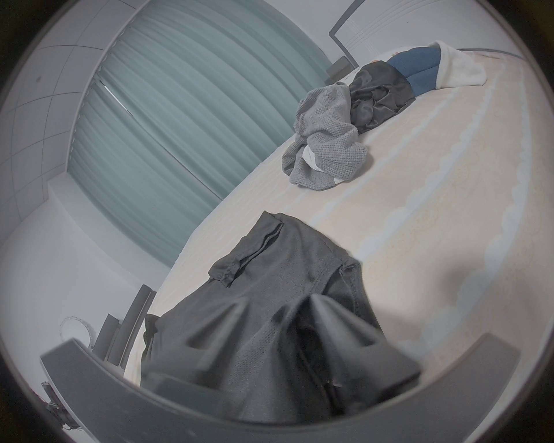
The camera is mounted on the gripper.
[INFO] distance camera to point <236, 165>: 136.4 centimetres.
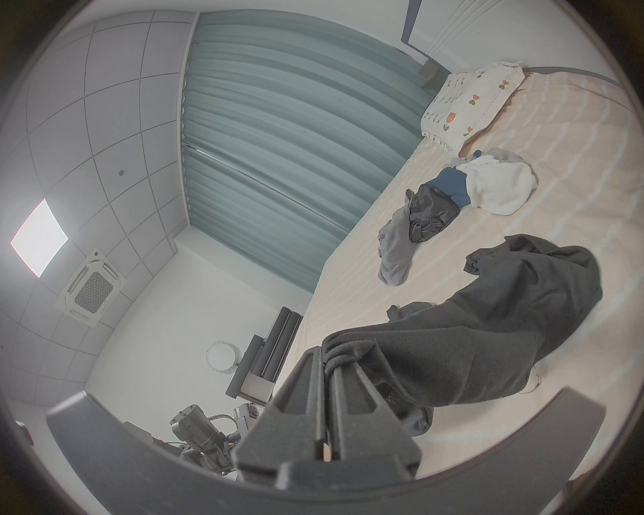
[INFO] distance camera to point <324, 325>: 93.5 centimetres.
